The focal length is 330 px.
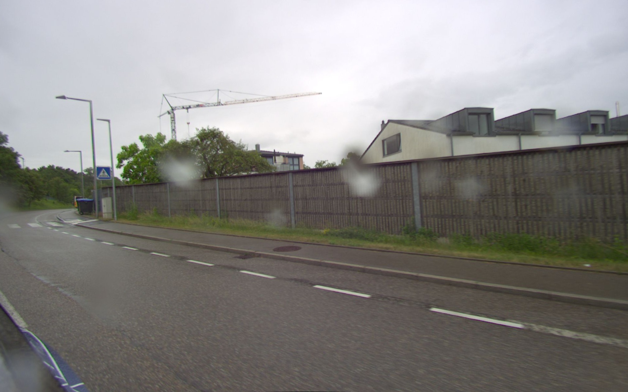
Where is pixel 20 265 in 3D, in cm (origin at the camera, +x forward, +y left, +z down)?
(798, 705, 168)

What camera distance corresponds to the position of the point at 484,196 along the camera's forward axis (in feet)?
27.1

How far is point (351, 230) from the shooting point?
10.1 meters

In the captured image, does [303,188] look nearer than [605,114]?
Yes

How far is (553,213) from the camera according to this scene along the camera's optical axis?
7.32 meters

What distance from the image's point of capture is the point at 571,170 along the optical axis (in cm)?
714

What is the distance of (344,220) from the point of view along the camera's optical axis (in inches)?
434

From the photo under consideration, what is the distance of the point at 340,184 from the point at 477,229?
4.41 m

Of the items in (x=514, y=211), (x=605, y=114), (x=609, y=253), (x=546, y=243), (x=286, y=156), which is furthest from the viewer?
(x=286, y=156)

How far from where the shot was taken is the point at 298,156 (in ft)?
155

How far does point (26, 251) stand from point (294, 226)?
861cm

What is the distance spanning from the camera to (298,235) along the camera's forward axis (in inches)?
446

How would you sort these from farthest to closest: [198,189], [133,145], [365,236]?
[133,145] → [198,189] → [365,236]

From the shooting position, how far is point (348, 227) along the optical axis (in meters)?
10.7

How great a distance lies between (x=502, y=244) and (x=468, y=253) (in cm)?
120

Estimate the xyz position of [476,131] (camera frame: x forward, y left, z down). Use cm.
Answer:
(2001, -1025, -377)

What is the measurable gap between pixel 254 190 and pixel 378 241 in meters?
6.51

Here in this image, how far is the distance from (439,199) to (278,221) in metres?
6.38

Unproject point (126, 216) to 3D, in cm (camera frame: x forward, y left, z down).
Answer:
(2124, 1191, 139)

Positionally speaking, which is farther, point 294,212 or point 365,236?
point 294,212

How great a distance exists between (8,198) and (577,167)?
3074 inches

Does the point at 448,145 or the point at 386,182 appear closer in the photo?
the point at 386,182

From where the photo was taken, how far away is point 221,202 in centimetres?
1562
